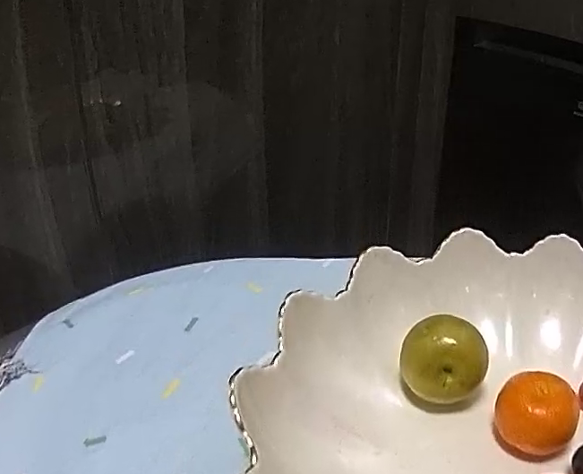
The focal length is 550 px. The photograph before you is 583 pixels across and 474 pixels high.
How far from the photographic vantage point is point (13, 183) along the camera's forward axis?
428 millimetres

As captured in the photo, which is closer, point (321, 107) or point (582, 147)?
point (582, 147)

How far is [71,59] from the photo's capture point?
418 mm

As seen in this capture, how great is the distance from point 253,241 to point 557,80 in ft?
1.175

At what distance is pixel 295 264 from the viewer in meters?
0.444

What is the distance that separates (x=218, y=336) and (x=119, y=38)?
0.878 ft

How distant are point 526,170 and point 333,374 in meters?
0.386

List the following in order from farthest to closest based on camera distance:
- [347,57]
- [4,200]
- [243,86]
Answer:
[347,57], [243,86], [4,200]

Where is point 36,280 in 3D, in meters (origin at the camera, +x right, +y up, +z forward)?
(-0.238, -0.027, 0.472)

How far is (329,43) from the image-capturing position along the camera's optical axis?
1.823 ft

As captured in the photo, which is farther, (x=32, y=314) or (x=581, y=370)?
(x=32, y=314)

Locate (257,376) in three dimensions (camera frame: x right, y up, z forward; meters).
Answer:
(-0.016, -0.062, 0.242)

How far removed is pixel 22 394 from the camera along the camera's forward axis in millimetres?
323

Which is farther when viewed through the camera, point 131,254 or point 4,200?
point 131,254

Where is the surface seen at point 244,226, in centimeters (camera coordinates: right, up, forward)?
(-5.0, 1.2, 59.3)

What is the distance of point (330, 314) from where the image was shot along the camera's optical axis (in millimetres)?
292

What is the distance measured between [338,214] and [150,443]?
424 mm

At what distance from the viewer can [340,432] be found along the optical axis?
26.5cm

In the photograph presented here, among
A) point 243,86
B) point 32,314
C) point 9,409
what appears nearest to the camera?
point 9,409

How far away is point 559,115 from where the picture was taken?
1.641 feet

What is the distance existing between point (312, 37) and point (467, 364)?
39.3cm

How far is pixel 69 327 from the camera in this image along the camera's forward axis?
38.4cm

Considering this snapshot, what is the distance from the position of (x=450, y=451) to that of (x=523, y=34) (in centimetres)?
43.8
